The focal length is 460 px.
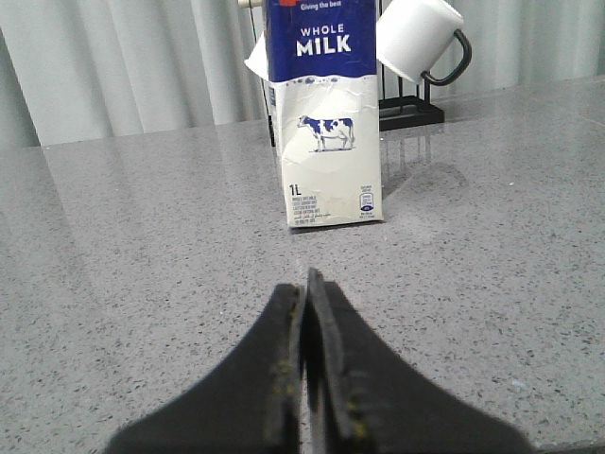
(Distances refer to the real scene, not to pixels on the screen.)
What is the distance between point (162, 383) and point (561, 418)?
0.571ft

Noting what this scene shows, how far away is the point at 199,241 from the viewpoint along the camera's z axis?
1.196 feet

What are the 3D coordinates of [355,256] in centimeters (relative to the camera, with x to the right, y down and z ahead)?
(3.6, 3.4, 31.4)

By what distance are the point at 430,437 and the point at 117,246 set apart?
0.36m

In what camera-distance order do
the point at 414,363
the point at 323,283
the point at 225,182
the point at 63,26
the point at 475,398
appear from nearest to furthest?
the point at 323,283, the point at 475,398, the point at 414,363, the point at 225,182, the point at 63,26

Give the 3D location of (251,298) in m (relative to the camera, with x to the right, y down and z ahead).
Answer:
(-0.031, 0.056, 0.282)

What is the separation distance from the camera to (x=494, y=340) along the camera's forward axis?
225 mm

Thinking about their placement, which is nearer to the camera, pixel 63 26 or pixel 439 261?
pixel 439 261

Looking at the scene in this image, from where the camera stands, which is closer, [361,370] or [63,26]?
[361,370]

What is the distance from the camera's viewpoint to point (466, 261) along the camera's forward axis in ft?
0.96

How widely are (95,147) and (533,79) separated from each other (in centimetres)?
70.9

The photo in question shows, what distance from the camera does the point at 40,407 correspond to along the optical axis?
0.22 meters

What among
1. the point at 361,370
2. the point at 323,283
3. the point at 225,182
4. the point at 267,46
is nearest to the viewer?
the point at 361,370

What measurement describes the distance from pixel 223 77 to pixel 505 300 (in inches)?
23.24

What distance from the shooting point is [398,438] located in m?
0.06

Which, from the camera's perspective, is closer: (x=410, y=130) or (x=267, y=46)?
(x=267, y=46)

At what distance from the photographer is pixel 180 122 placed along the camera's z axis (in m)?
0.76

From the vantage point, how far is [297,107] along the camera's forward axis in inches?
12.66

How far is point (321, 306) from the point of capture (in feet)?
0.34

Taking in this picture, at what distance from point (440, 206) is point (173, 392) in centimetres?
24.6

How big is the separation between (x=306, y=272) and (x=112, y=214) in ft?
0.77

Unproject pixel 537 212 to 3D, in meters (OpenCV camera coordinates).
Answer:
(0.172, 0.005, 0.343)

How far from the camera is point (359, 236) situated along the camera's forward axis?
341 millimetres
